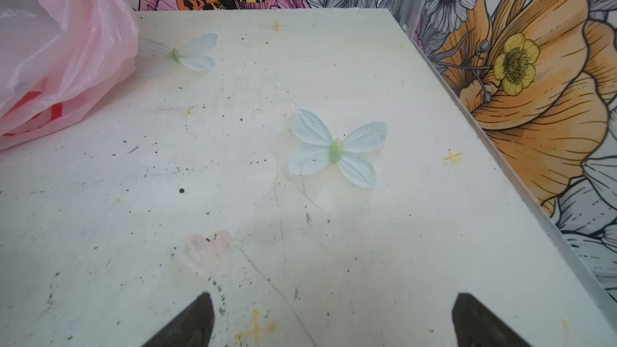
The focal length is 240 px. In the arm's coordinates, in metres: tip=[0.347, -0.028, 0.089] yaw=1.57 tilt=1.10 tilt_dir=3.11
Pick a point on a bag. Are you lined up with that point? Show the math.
Bag: at (49, 51)
Where the gripper would land, going straight down: (322, 331)
Error right in the picture ≈ -0.229 m
Error up in the picture ≈ 0.177 m
Picture right, in the arm's axes = (cos(yaw), sin(yaw)) = (cos(1.57), sin(1.57)) = (0.001, 1.000)
Picture up, in the arm's axes = (-sin(yaw), cos(yaw)) = (-1.000, 0.001)
Move = error right × picture right + error up × picture up = -0.229 × (0.001, 1.000) + 0.177 × (-1.000, 0.001) = (-0.177, -0.229) m
New position = tip + move = (0.347, -0.028) + (-0.177, -0.229) = (0.170, -0.257) m
Distance to move = √((-0.177)² + (-0.229)²) = 0.289 m
Lined up (within 0.02 m)? 0.289 ≥ 0.02, so no
